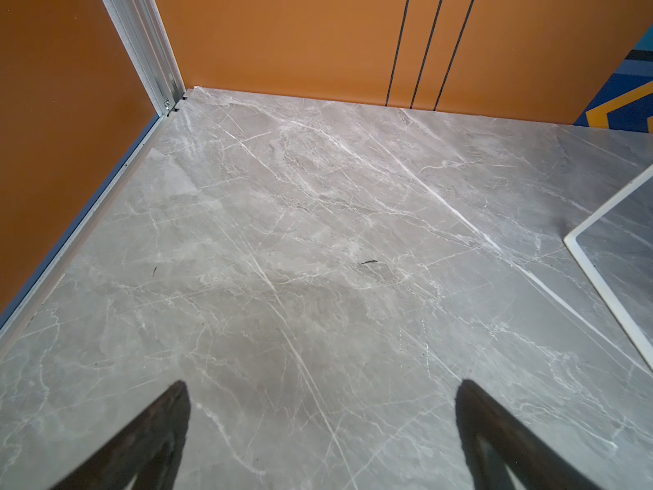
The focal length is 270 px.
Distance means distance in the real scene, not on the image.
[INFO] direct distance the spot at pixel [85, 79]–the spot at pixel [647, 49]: 66.2 centimeters
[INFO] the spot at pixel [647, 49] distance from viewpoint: 32.9 centimeters
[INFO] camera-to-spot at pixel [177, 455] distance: 8.6 centimeters
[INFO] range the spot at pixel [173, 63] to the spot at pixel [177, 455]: 47.5 centimeters
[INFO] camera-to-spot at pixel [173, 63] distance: 39.8 centimeters
